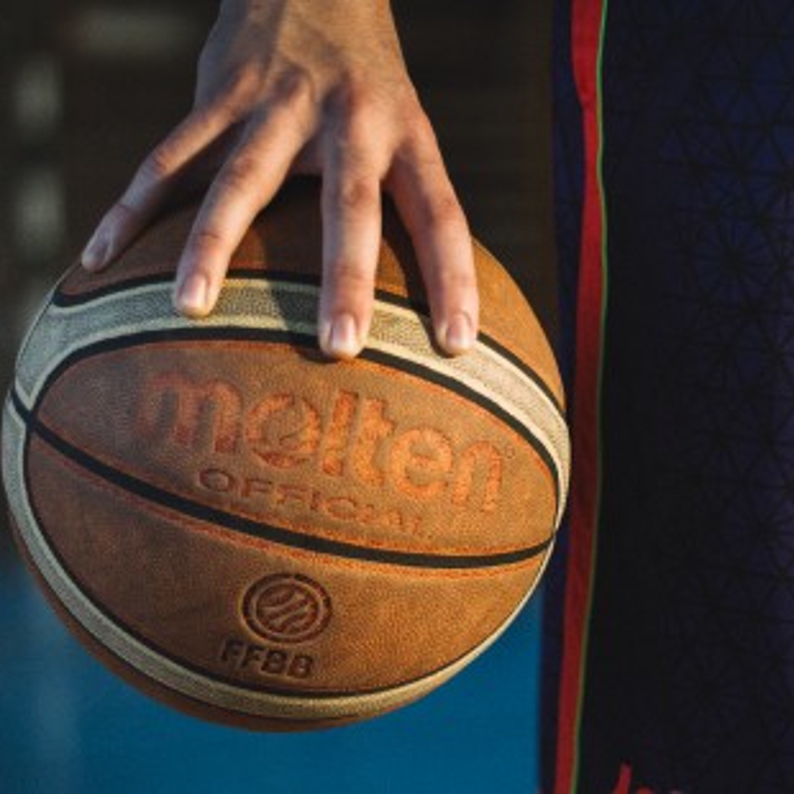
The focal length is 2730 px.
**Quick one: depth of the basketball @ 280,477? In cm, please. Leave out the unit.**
116.0

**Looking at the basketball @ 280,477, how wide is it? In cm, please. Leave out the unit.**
24.3

